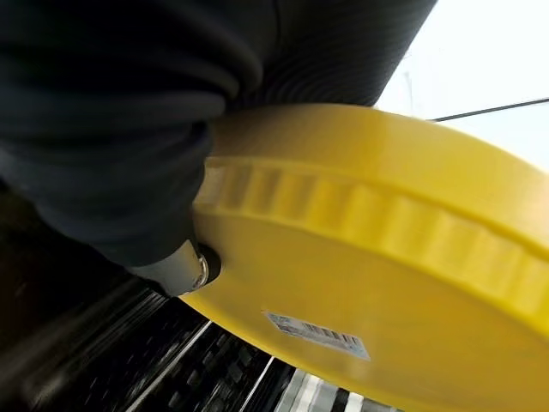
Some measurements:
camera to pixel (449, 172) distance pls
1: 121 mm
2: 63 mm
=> 2
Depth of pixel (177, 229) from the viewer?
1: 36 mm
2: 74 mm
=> 2
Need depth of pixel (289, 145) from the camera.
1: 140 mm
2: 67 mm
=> 2
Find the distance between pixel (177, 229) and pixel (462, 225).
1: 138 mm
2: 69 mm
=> 2
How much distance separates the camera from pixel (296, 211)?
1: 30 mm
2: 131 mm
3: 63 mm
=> 3
